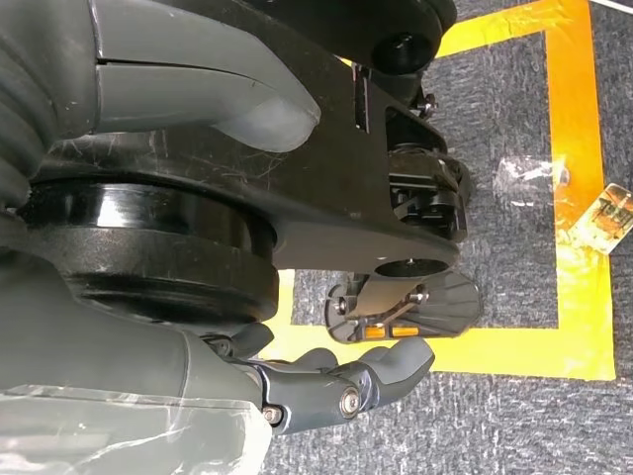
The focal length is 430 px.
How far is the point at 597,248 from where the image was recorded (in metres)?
0.645

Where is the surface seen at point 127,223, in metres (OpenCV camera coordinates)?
(-0.066, -0.005, 0.149)

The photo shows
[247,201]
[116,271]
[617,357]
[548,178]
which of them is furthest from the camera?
[548,178]

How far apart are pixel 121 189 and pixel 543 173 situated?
28.95 inches

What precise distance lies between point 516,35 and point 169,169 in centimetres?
89.7

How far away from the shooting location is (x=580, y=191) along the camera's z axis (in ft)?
2.249

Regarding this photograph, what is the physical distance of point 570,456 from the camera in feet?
1.897

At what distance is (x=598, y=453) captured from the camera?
1.853 ft

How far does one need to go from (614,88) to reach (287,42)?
2.413 feet

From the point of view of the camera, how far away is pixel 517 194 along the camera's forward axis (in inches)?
28.81

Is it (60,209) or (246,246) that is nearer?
(60,209)

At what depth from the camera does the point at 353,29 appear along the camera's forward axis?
36.0cm

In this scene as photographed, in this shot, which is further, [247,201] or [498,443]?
[498,443]

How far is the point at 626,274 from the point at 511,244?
16.3 cm

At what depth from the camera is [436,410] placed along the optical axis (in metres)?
0.678

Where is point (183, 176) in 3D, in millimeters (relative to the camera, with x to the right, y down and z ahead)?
(-49, -22, 158)

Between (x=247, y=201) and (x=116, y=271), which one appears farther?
(x=247, y=201)

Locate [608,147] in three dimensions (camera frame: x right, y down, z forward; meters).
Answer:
(0.474, -0.145, 0.686)

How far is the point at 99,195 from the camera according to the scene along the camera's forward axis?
0.151 metres

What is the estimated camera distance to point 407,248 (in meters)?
0.261

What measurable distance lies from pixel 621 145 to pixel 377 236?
0.653m

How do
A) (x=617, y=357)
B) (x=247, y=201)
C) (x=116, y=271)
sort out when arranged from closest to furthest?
(x=116, y=271), (x=247, y=201), (x=617, y=357)
